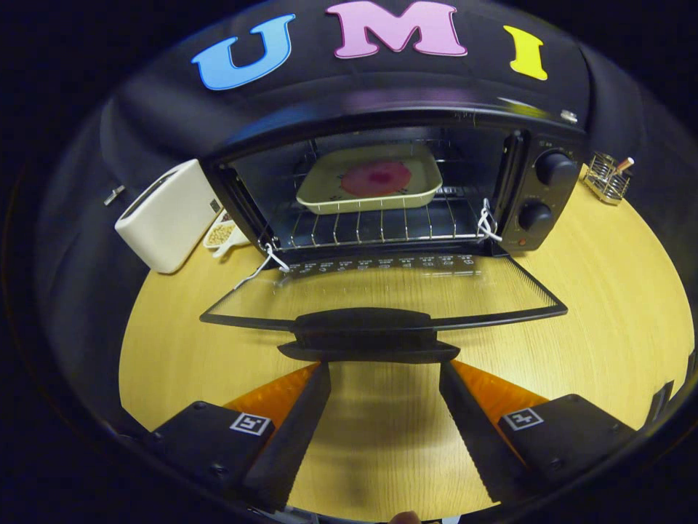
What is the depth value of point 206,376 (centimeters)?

22.1 cm

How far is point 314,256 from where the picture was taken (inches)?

10.7 in

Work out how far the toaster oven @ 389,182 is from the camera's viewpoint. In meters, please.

0.239 m

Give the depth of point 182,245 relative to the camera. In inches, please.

14.5 in

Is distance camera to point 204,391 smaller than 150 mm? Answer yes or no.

no

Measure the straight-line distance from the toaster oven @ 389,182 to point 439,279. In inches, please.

5.2 in

